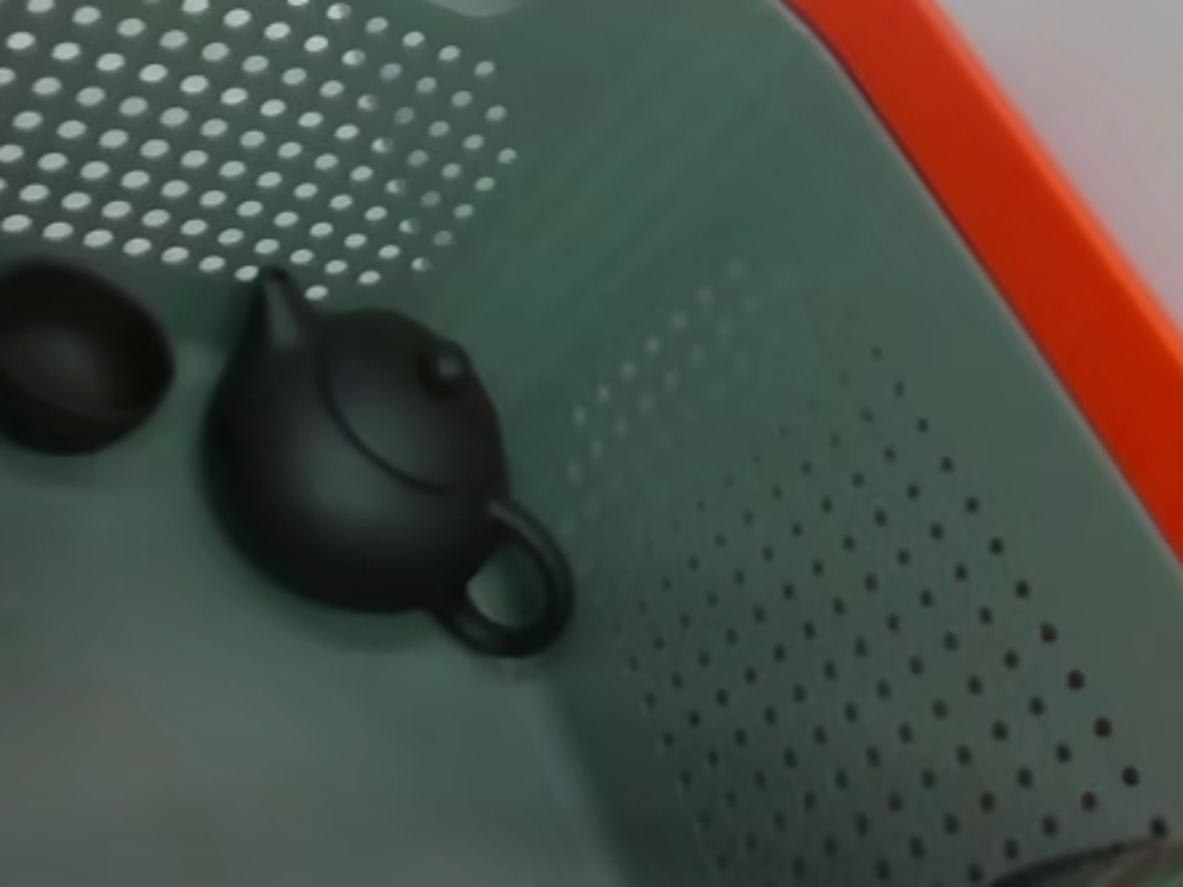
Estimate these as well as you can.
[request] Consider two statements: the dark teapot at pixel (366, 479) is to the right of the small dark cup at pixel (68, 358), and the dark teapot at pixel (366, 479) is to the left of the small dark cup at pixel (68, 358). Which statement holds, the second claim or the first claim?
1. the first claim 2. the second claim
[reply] 1
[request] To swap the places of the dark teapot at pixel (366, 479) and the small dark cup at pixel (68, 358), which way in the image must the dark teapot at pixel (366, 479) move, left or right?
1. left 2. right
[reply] 1
